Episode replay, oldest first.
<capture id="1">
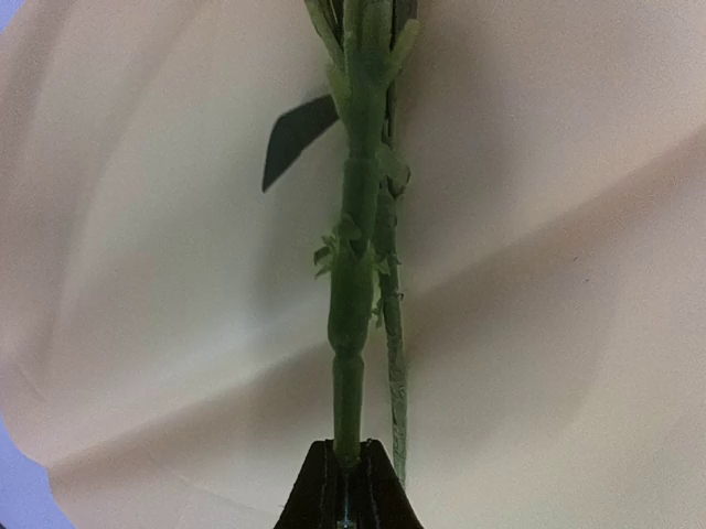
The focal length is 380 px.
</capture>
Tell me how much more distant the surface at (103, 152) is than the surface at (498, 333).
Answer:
approx. 2.4 centimetres
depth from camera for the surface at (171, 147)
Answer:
approx. 13.2 centimetres
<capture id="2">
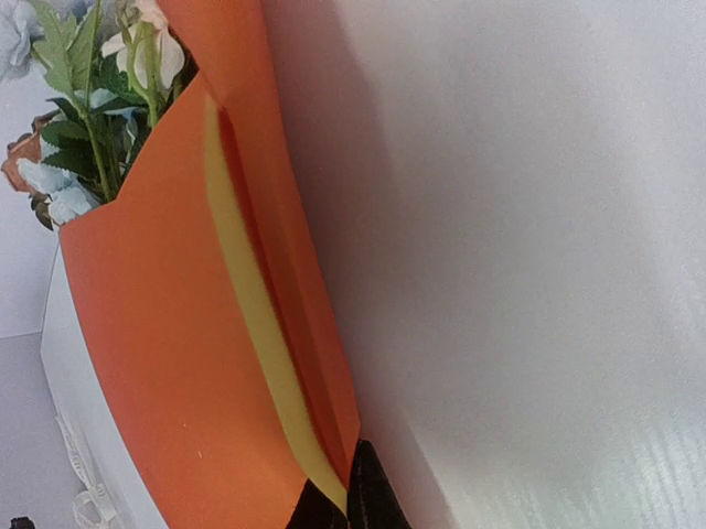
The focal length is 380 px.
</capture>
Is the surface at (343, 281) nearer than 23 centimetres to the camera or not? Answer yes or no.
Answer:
yes
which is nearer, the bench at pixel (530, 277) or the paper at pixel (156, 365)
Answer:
the bench
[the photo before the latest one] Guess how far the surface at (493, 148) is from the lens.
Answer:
approx. 11.1 centimetres
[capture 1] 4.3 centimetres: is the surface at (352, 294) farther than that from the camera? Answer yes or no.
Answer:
yes
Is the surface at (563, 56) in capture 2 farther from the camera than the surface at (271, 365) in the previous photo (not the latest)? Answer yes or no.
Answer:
no
